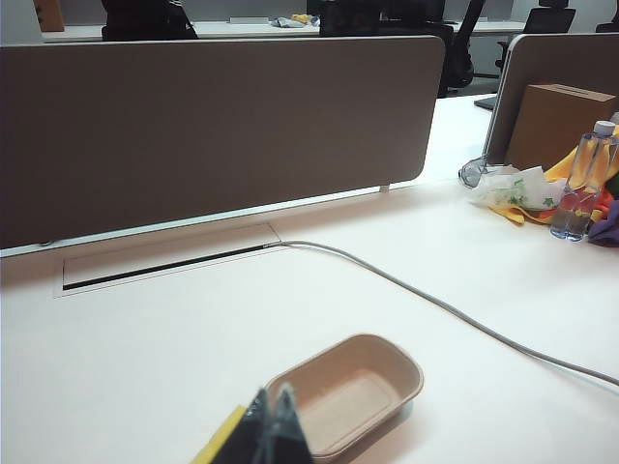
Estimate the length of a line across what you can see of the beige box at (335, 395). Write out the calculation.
True size ≈ 14.9 cm
Edge pixels: (299, 422), (399, 348)
Size in the image = √((399 − 299)² + (422 − 348)²) = 124 px
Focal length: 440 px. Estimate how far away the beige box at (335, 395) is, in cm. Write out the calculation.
Depth = focal length × true size ÷ size in the image = 440 × 14.9 ÷ 124 = 52.9 cm
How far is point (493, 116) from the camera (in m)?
1.100
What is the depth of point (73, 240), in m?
0.812
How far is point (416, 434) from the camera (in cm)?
50.6
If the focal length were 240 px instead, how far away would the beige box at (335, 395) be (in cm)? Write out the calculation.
Depth = focal length × true size ÷ size in the image = 240 × 14.9 ÷ 124 = 28.8 cm
